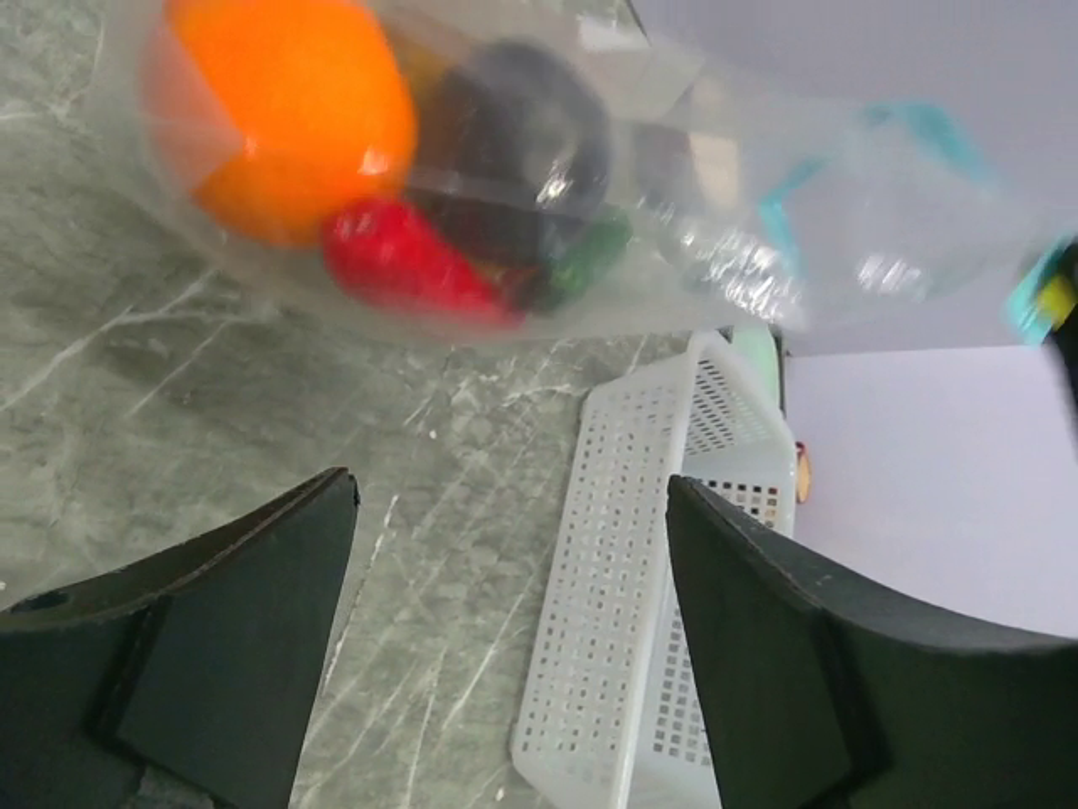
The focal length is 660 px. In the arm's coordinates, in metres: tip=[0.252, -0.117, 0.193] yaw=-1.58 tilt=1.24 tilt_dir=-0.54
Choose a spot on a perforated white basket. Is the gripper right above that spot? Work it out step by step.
Perforated white basket: at (608, 737)
Spot straight below the gripper: (132, 469)
Offset right in the picture ≈ 0.216 m
Offset up in the picture ≈ -0.148 m
Picture right, in the arm's axes = (cos(yaw), sin(yaw)) = (cos(-1.58), sin(-1.58)) = (-0.009, -1.000)
Picture up, in the arm's axes = (-sin(yaw), cos(yaw)) = (1.000, -0.009)
Move = offset right · picture right + offset up · picture up = 0.216 · (-0.009, -1.000) + (-0.148) · (1.000, -0.009) = (-0.150, -0.215) m
New position = tip + move = (0.252, -0.117) + (-0.150, -0.215) = (0.102, -0.332) m
Length of the move = √((-0.150)² + (-0.215)²) = 0.262 m
Lined up (within 0.02 m)? 0.262 ≥ 0.02, so no
